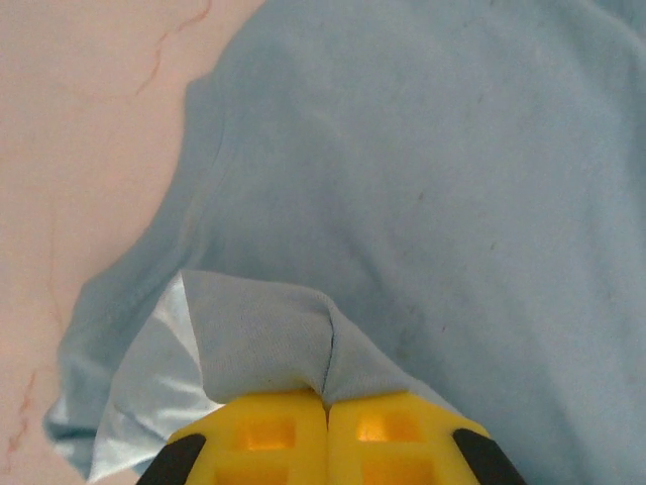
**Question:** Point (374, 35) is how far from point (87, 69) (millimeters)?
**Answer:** Roughly 147 millimeters

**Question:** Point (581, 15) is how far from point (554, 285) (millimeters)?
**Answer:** Roughly 144 millimeters

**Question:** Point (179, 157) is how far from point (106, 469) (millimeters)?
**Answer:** Roughly 162 millimeters

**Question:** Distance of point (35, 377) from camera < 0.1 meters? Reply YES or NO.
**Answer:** NO

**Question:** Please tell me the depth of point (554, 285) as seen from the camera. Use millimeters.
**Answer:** Roughly 217 millimeters

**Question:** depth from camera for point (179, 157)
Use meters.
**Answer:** Roughly 0.204 meters

